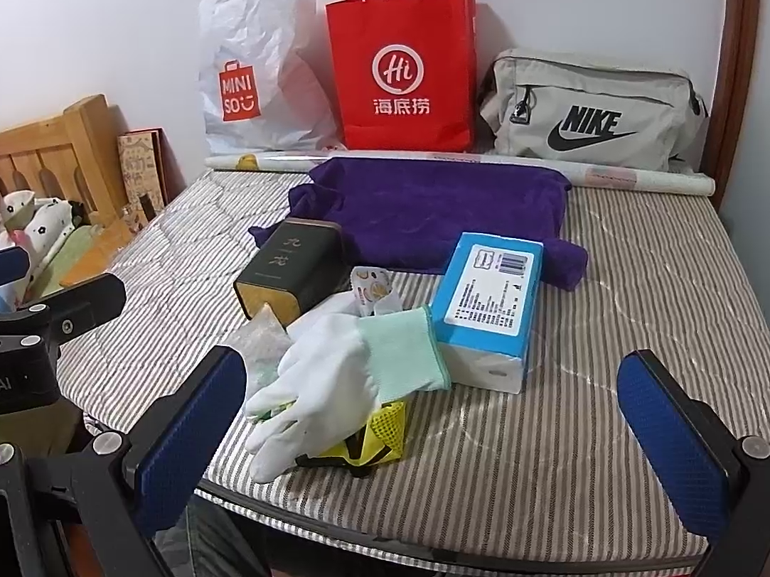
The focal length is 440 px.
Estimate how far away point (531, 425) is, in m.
0.340
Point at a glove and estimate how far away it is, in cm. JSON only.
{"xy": [325, 384], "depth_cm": 30.5}
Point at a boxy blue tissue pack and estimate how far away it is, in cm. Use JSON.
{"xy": [488, 288], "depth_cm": 39.7}
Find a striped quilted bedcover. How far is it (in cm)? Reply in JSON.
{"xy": [539, 483], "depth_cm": 29.5}
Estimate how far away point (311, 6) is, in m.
0.669
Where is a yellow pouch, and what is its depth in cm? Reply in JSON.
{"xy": [377, 442], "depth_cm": 30.7}
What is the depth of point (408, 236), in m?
0.553
